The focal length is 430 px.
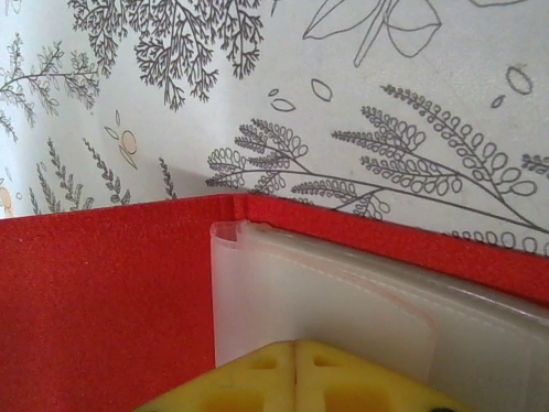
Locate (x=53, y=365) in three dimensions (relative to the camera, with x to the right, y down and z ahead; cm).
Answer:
(-5.1, 3.7, 10.1)

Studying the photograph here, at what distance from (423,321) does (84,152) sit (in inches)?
4.96

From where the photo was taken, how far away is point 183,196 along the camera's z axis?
0.395 feet

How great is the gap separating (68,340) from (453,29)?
10.1 cm

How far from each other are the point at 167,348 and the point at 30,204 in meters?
0.13

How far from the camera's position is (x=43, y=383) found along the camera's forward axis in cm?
10.1

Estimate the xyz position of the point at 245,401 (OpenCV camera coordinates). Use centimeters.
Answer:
(-0.5, 3.3, 7.2)

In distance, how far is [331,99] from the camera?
82 mm

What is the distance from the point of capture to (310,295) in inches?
3.61

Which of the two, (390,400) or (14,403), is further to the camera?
(14,403)

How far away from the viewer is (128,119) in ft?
0.42

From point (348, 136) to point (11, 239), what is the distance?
0.235 feet

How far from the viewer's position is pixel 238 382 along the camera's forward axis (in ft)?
0.24

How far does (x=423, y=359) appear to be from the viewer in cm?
7.8

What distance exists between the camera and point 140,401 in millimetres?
112

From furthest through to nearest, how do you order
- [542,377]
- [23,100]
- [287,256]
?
[23,100]
[287,256]
[542,377]

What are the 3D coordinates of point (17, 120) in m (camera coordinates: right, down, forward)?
(-0.109, -0.036, 0.184)

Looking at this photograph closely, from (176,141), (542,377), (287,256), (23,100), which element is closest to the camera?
(542,377)

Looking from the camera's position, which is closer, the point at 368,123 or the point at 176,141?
the point at 368,123

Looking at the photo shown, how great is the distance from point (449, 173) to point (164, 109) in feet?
0.25

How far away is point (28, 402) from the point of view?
10.2 centimetres

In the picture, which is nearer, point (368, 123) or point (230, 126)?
point (368, 123)
